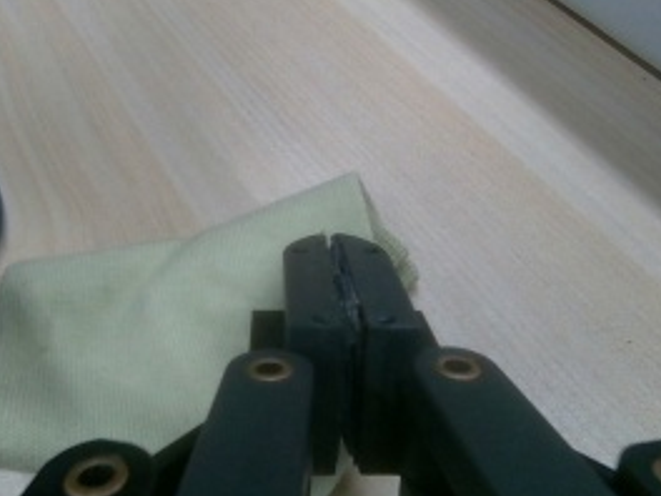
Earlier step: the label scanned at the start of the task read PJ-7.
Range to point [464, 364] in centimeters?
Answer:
6.9cm
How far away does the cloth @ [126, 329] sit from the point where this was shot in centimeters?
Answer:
11.6cm
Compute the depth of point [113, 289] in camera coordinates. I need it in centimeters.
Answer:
12.6cm
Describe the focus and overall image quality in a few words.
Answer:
slightly blurry, low resolution
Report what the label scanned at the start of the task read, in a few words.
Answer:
PJ-7
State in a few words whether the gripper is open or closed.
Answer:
closed
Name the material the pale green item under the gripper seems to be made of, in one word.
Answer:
fabric
